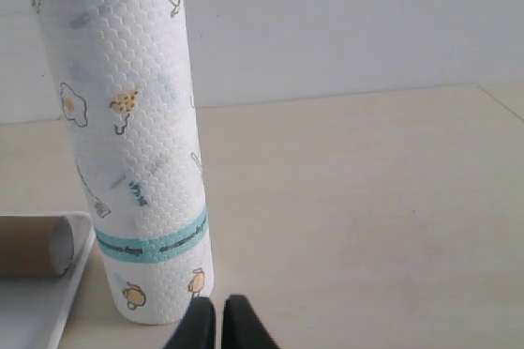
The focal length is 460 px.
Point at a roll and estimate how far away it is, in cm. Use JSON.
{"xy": [116, 52], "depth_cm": 23.6}
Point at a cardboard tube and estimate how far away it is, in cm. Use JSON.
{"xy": [2, 246], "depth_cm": 37.1}
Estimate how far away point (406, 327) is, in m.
0.328
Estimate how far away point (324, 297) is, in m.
0.357
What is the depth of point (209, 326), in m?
0.100
